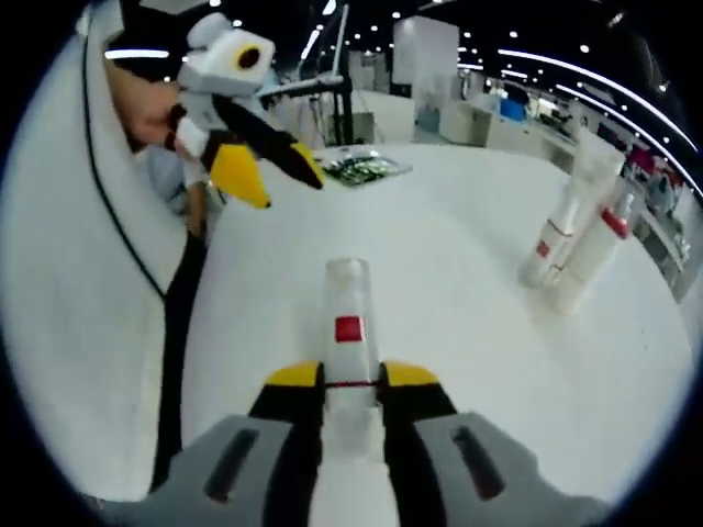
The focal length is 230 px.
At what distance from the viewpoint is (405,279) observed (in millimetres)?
210

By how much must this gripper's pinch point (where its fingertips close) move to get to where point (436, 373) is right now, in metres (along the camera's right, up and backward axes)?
(0.049, -0.027, -0.017)

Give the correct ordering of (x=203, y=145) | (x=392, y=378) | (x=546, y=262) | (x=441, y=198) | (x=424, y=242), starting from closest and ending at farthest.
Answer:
(x=392, y=378), (x=203, y=145), (x=546, y=262), (x=424, y=242), (x=441, y=198)

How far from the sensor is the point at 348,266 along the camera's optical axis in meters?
0.141

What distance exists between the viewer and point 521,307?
176 millimetres

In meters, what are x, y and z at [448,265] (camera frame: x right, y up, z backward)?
(0.097, -0.004, -0.220)

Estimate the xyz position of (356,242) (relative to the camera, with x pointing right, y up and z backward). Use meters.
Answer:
(0.003, 0.021, -0.250)

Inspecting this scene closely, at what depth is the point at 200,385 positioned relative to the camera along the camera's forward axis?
136 millimetres

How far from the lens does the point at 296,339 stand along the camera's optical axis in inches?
6.70

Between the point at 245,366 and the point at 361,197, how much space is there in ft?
0.851

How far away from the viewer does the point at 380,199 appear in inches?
12.28

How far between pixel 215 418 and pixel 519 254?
346 mm

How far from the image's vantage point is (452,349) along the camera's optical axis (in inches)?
6.21

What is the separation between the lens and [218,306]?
0.192 m

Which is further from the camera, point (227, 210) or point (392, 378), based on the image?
point (227, 210)

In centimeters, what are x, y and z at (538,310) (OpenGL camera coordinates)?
(18.6, -4.9, -17.1)

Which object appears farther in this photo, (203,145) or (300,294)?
(300,294)

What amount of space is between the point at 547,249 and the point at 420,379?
190 millimetres

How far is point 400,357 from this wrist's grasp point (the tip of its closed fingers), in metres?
0.042

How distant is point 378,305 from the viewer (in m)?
0.191

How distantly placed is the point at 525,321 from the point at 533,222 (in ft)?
0.647

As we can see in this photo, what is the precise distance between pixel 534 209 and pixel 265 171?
51.1 cm

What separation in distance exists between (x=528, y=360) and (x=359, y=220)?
240 mm

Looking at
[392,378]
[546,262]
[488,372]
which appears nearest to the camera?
[392,378]

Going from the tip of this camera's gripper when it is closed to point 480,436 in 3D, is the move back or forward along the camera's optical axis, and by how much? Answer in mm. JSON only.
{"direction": "back", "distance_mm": 82}

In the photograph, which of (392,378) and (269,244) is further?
(269,244)

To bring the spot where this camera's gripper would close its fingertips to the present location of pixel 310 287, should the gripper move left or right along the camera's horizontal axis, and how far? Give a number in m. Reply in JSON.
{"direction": "left", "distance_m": 0.051}
